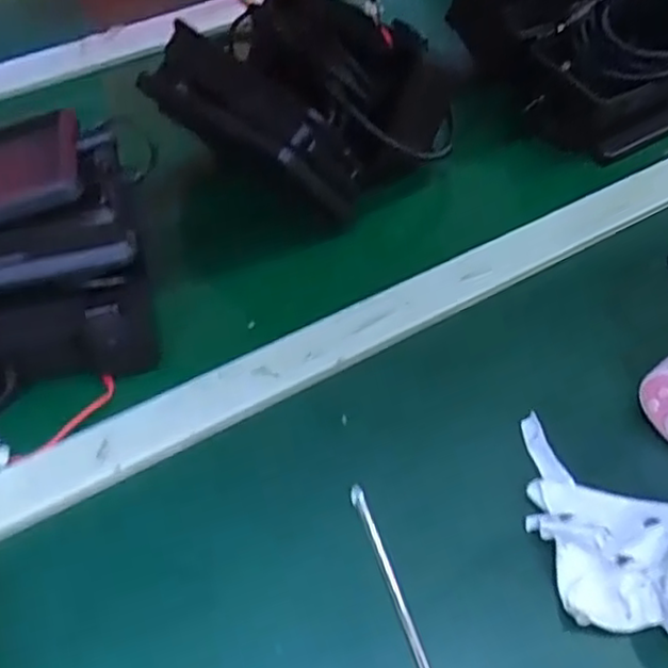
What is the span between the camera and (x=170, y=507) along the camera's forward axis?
1.515ft

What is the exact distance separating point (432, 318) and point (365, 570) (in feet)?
0.618

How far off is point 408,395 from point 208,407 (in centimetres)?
13.7

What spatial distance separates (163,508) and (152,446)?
4.4 centimetres

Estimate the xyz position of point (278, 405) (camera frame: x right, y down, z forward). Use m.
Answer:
(-0.038, 0.050, 0.512)

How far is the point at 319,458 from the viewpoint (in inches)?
19.31

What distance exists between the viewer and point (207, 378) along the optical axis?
1.726ft

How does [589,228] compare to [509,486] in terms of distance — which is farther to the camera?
[589,228]

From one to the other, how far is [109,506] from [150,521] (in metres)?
0.027

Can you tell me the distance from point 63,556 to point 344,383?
0.211 meters

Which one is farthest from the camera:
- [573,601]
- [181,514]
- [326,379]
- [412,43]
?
[412,43]

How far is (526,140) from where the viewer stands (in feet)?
2.262

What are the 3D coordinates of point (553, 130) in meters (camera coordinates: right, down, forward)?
(0.193, -0.177, 0.671)

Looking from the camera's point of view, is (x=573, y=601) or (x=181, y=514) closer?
(x=573, y=601)

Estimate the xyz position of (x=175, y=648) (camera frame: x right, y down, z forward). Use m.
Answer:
(-0.090, 0.179, 0.415)

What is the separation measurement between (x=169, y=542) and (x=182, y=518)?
17mm

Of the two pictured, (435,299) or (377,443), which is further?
(435,299)

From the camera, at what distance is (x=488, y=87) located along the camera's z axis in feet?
2.316

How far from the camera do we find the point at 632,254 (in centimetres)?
53.0

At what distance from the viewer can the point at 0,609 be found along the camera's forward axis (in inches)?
16.12

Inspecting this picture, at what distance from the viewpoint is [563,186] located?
0.670 meters

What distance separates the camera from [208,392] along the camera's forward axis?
0.517 meters

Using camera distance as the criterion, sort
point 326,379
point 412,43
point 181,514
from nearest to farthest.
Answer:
point 181,514, point 326,379, point 412,43
